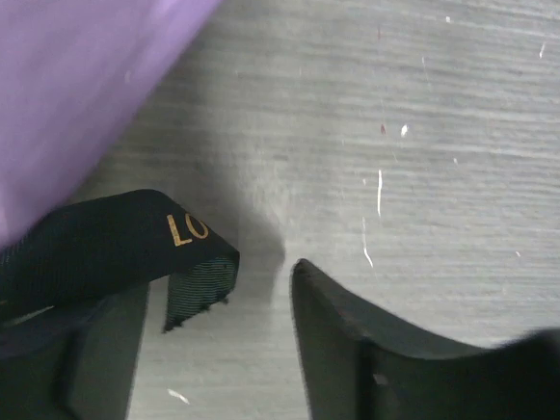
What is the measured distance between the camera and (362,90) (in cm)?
15.6

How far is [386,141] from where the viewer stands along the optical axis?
0.536 feet

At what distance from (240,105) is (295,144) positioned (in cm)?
2.4

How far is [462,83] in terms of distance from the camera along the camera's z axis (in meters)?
0.167

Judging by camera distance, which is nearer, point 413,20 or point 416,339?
point 416,339

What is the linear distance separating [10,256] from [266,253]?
0.091 meters

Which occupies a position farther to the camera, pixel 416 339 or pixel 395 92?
pixel 395 92

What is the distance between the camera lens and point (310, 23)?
14.5 cm

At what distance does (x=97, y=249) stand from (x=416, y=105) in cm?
12.5

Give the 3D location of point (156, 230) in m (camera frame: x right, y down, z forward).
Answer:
(-0.036, 0.006, 0.117)

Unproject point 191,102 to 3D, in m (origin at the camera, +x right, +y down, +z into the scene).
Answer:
(-0.030, -0.036, 0.138)

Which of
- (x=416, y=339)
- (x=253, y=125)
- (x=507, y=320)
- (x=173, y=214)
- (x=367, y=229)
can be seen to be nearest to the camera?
(x=416, y=339)

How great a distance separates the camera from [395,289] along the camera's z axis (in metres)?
0.181

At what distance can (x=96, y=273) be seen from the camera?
0.332 ft

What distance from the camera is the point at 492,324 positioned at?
20.0 centimetres

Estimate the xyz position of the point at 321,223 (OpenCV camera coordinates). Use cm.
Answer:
(1.5, 0.5, 16.3)

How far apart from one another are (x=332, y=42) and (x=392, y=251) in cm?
8.4

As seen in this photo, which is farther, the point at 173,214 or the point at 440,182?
the point at 440,182

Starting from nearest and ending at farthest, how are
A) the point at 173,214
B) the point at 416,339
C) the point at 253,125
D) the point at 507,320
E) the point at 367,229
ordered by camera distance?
the point at 416,339
the point at 173,214
the point at 253,125
the point at 367,229
the point at 507,320

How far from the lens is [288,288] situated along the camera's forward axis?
0.166m

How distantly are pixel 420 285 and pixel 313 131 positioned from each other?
0.269 feet

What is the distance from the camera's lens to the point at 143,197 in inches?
4.99
